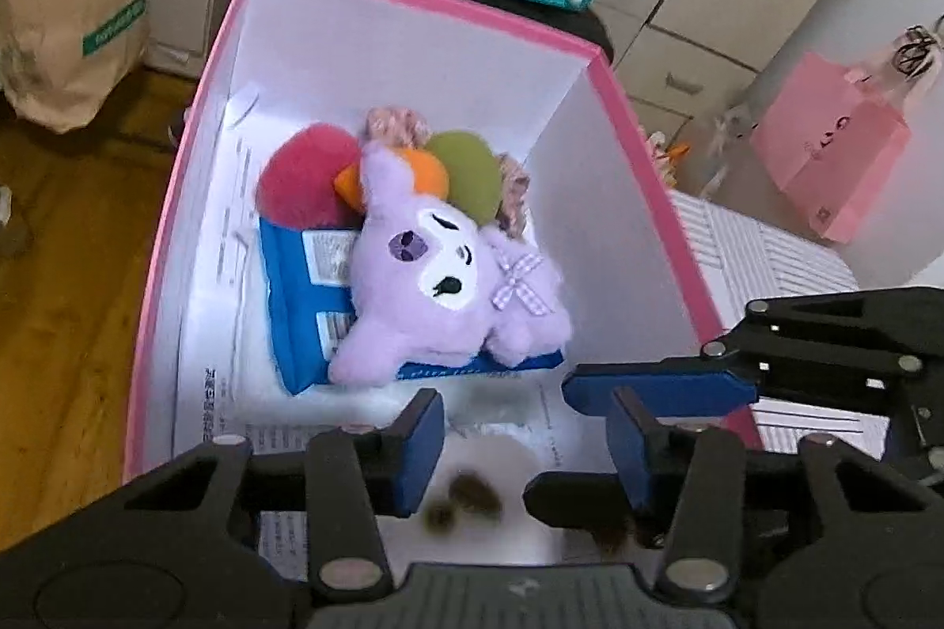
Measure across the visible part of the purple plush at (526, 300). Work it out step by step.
True span ≈ 5.2 cm
Edges: (524, 243), (529, 358)
Apparent span = sqrt((529 - 524)^2 + (358 - 243)^2) = 115 px
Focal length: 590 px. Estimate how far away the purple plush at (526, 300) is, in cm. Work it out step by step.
Depth = focal length * true span / apparent span = 590 * 5.2 / 115 = 26.7 cm
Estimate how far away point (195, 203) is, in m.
0.224
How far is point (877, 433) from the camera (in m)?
0.425
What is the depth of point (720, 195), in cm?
136.1
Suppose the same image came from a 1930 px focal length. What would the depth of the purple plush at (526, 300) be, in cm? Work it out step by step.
Depth = focal length * true span / apparent span = 1930 * 5.2 / 115 = 87.3 cm
